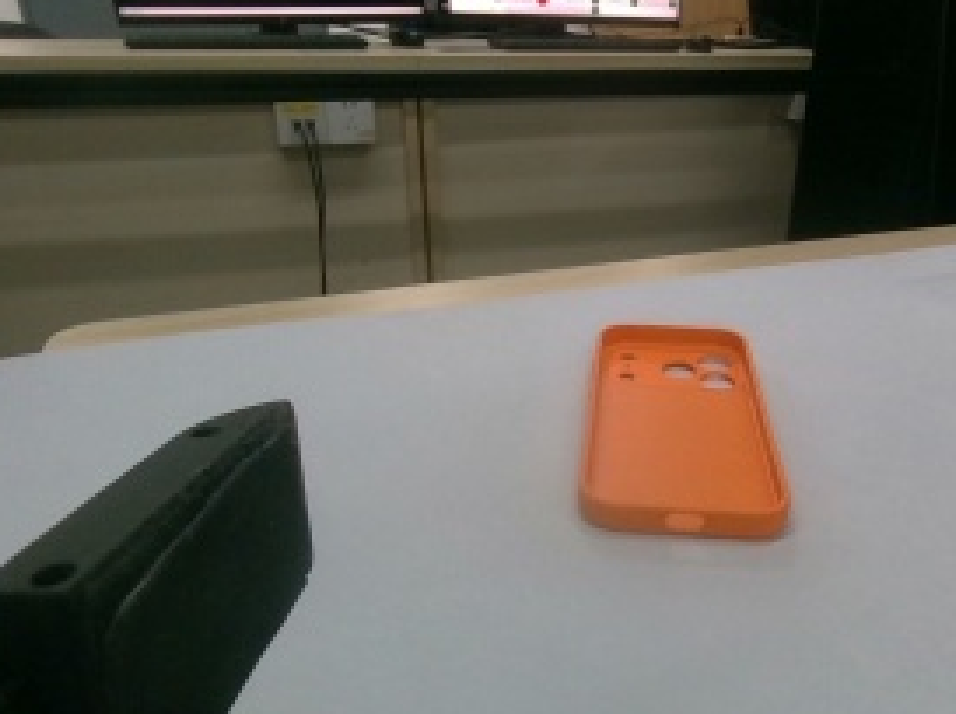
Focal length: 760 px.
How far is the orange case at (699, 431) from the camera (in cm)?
31.9
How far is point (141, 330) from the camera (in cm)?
46.0
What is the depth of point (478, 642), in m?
0.217
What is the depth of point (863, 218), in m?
1.483
